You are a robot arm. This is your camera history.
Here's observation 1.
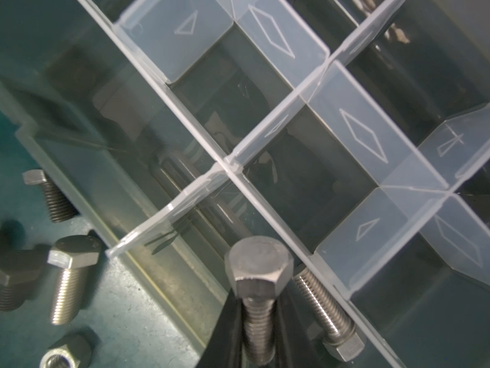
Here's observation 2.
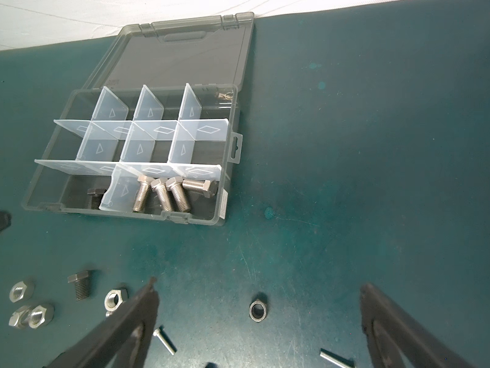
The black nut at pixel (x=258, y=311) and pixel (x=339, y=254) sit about 12.1 cm from each other.
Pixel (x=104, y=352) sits 6.7 cm from the camera.
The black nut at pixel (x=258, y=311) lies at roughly 25.8 cm from the camera.
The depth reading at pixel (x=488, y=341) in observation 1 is 9.4 cm.
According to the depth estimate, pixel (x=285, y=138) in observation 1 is 13.9 cm from the camera.
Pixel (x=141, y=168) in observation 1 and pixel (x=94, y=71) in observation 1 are 7.4 cm apart.
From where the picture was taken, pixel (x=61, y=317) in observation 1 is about 14.3 cm away.
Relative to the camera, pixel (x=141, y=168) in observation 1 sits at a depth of 15.0 cm.
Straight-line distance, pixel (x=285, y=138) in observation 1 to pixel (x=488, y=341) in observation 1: 14.2 cm.
